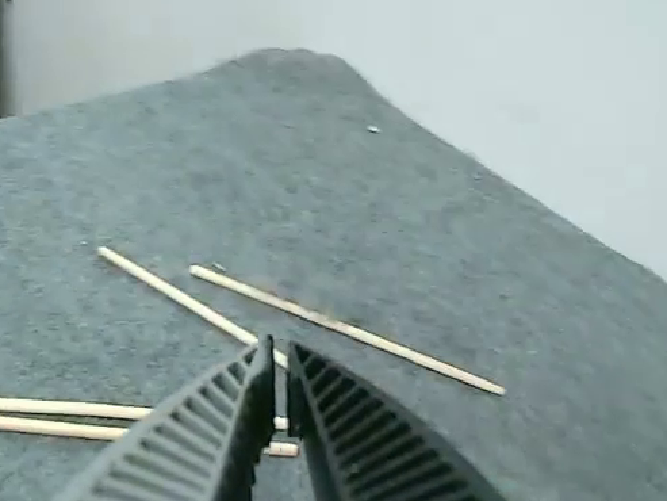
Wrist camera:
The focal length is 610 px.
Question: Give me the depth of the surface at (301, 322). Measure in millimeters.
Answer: 356

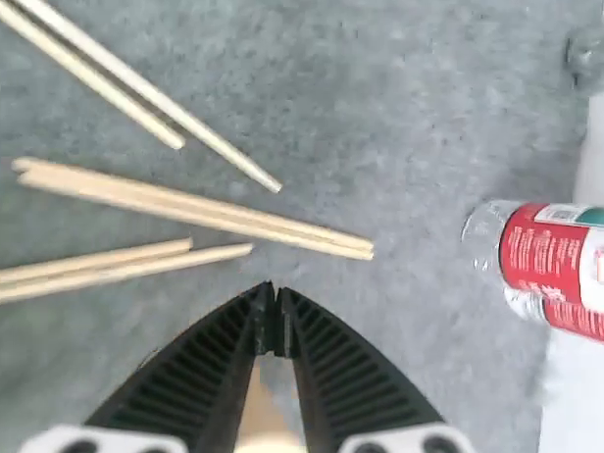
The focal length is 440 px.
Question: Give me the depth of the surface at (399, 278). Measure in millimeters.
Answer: 304

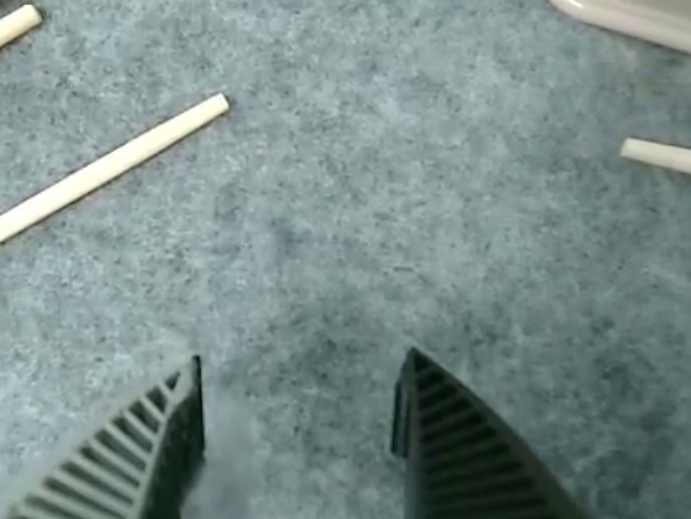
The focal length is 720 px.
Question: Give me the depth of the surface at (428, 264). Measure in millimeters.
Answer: 163

